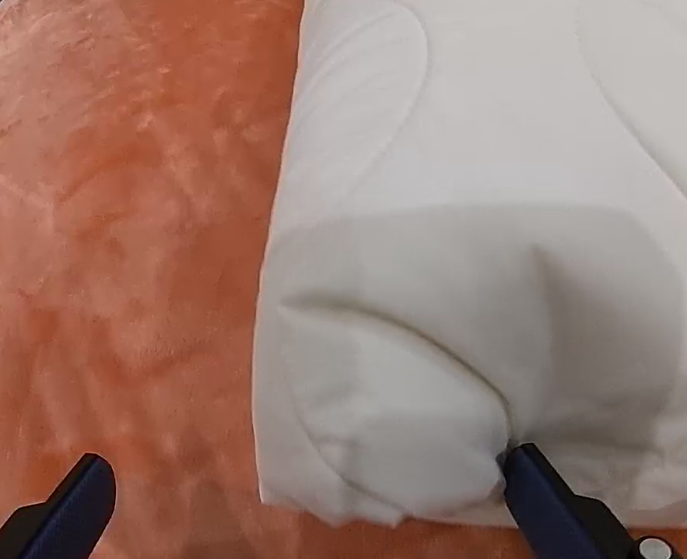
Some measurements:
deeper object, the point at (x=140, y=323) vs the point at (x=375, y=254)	The point at (x=140, y=323)
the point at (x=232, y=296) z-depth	6.4 in
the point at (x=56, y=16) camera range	10.3 in
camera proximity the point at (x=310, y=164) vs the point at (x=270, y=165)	The point at (x=310, y=164)
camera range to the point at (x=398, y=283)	3.3 in
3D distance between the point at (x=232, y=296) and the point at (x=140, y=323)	1.4 in
